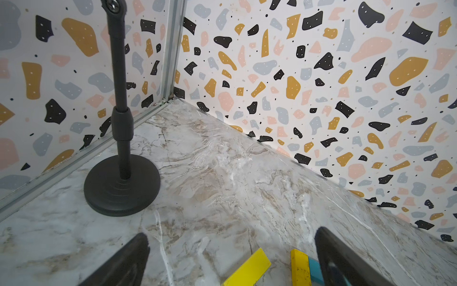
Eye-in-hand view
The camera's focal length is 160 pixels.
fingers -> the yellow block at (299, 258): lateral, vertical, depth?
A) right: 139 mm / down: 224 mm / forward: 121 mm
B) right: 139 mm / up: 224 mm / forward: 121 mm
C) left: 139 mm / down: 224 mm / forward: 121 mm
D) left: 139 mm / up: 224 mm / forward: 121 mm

A) right: 139 mm / down: 224 mm / forward: 121 mm

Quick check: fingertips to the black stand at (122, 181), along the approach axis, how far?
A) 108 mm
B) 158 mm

B) 158 mm

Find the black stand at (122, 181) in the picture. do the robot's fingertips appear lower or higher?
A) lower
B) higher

A) lower

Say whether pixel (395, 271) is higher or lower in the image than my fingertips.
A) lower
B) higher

A) lower

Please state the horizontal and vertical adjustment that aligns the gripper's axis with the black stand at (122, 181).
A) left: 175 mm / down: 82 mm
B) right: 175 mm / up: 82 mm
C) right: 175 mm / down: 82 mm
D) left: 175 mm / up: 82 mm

A) left: 175 mm / down: 82 mm

